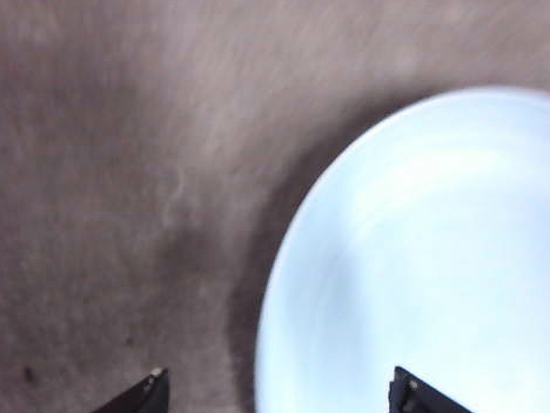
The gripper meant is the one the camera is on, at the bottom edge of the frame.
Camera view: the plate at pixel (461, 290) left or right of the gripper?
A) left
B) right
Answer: B
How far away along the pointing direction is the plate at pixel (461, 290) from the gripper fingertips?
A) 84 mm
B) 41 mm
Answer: A
